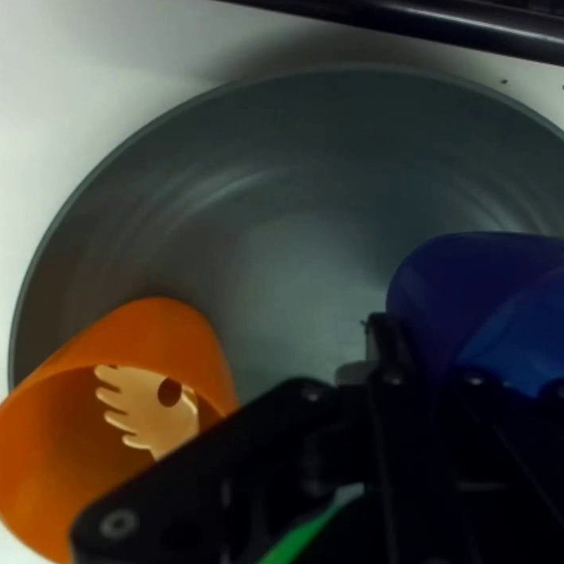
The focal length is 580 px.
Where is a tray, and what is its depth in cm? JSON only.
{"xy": [286, 198], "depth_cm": 23.7}
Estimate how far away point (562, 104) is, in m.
0.23
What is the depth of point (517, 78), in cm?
22.8
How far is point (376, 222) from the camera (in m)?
0.24
